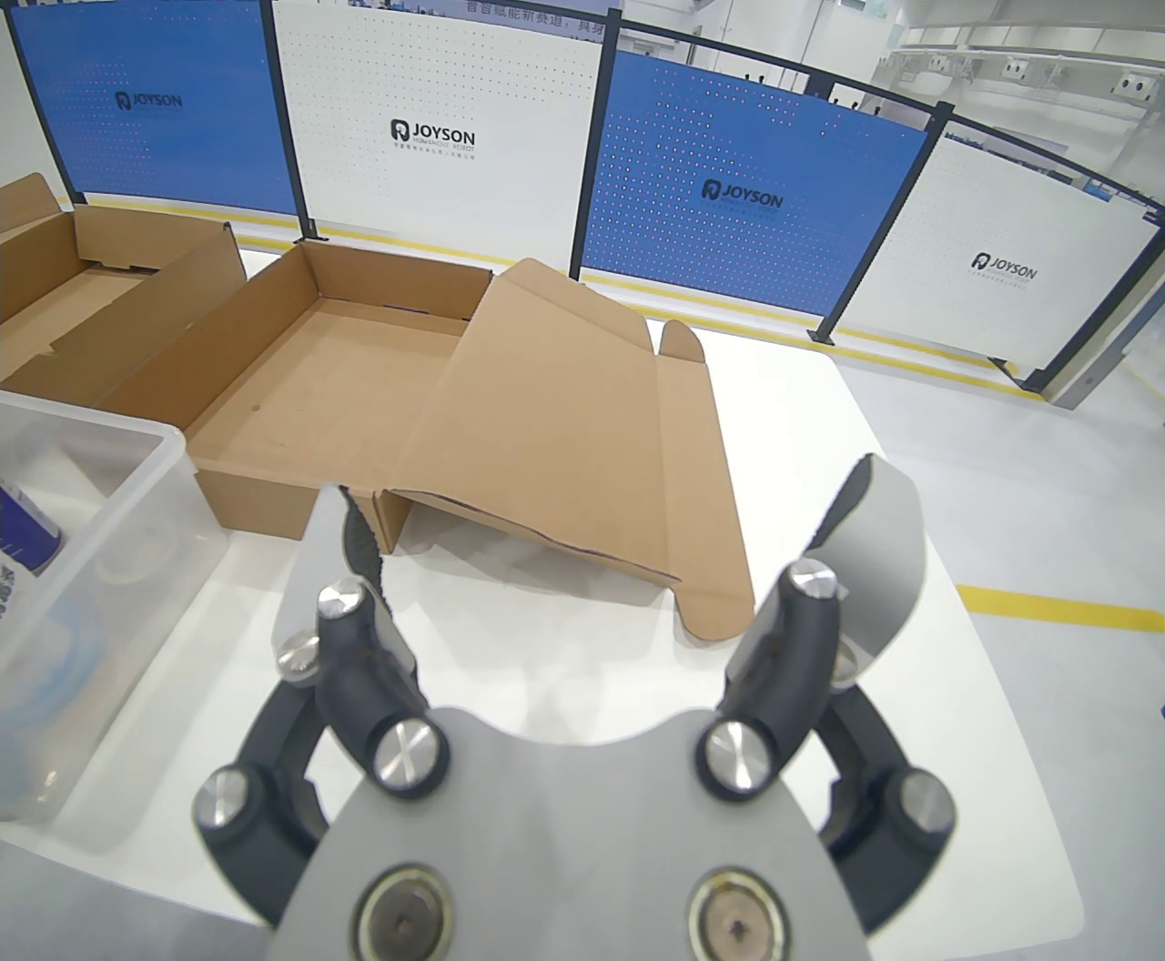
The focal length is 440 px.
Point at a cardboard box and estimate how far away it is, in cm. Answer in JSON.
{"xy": [540, 419], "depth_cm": 34.4}
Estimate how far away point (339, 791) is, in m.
0.21
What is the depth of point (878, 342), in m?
2.51
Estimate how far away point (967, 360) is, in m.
2.56
